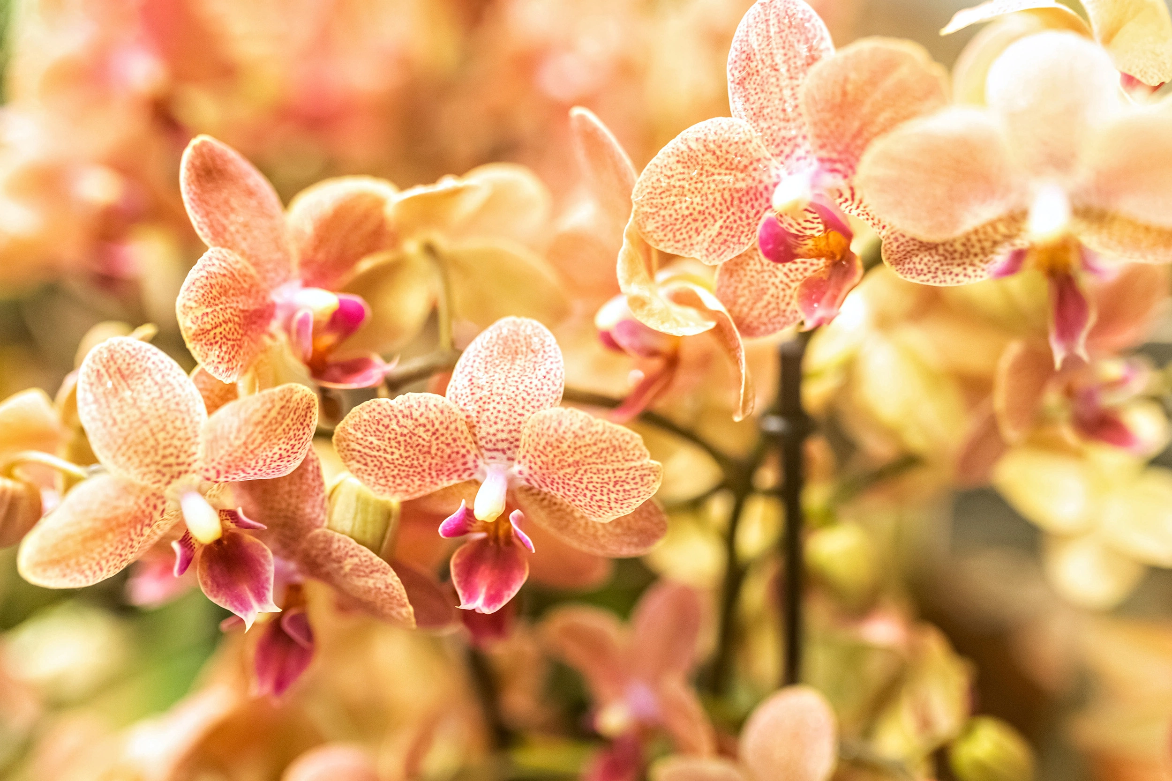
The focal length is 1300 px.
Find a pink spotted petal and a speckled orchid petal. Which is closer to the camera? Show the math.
Pink spotted petal: at (235, 207), depth ≈ 26.7 cm
Speckled orchid petal: at (940, 174), depth ≈ 23.7 cm
Depths: 23.7 < 26.7
Answer: speckled orchid petal
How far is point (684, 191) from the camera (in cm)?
25.5
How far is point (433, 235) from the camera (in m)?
0.299
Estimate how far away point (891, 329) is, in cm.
34.7
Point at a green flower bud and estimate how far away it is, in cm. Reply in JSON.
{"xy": [361, 513], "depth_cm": 26.4}
